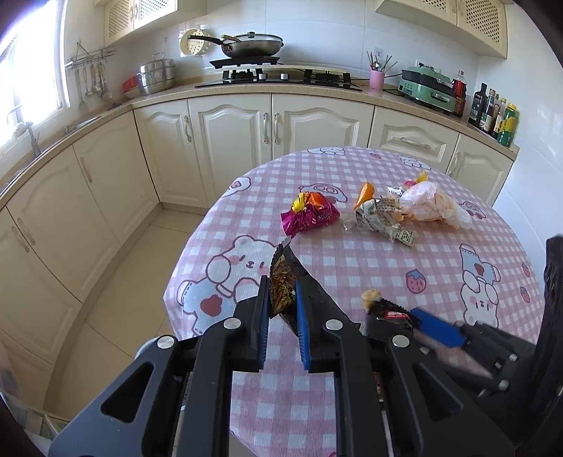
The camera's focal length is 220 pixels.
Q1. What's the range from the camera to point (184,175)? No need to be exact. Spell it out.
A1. one hundred thirteen centimetres

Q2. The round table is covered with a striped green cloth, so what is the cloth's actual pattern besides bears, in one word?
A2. Checkered

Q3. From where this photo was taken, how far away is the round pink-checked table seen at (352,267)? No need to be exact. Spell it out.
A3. twenty-one centimetres

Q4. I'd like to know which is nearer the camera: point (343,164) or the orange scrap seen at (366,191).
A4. the orange scrap seen at (366,191)

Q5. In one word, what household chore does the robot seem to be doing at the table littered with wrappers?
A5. Cleaning

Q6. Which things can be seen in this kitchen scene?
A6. There is a table with a patterned cloth, crumpled wrappers, a plastic bag, black gripper parts, cream cabinets, a stove with a pan, a pot, bottles, a pink cup and a green appliance.

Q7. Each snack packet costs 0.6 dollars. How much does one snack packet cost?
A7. One snack packet costs 0.6 dollars.

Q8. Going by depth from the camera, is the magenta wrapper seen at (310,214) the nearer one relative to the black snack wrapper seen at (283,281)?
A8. no

